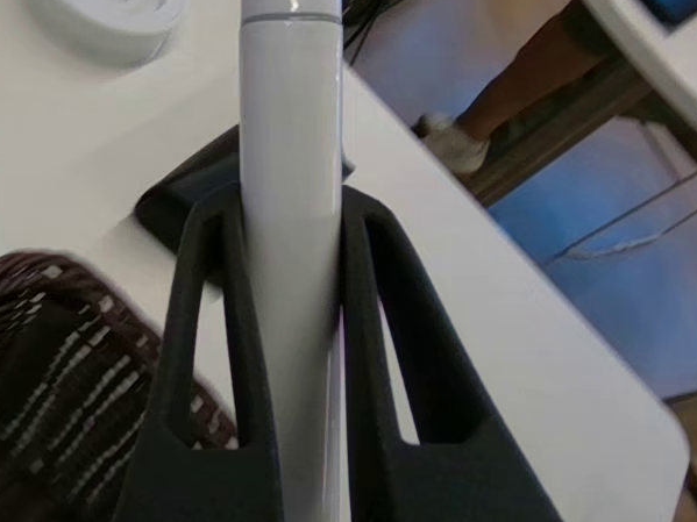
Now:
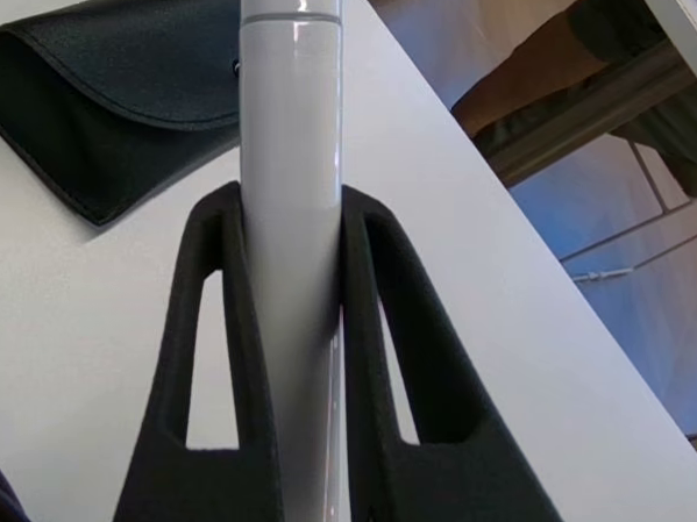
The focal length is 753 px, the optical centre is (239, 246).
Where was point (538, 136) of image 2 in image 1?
[546, 131]
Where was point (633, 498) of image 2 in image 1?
[597, 430]
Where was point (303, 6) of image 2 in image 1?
moved
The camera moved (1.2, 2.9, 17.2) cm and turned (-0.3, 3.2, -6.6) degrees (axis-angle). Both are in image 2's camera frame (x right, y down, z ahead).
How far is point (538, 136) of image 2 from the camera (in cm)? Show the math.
In image 1: (546, 131)
Lens distortion: small
Corrected for the turn = (546, 131) rotated by (0.3, -3.2, 6.6) degrees = (509, 162)
Shift in x = 509 - 538 = -29 px
Pixels from centre = 509 - 239 = 270 px
Depth = (focal length · move right - pixels from centre · move ahead) / shift = (753 · 1.2 - 270 · 17.2) / (-29) = (903.6 - 4644) / (-29) = -3740.4 / (-29) = 129.0 cm
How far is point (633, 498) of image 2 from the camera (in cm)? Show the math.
In image 1: (597, 430)
Lens distortion: small
Corrected for the turn = (597, 430) rotated by (0.3, -3.2, 6.6) degrees = (524, 458)
Shift in x = 524 - 633 = -109 px
Pixels from centre = 524 - 239 = 285 px
Depth = (focal length · move right - pixels from centre · move ahead) / shift = (753 · 1.2 - 285 · 17.2) / (-109) = (903.6 - 4902) / (-109) = -3998.4 / (-109) = 36.7 cm
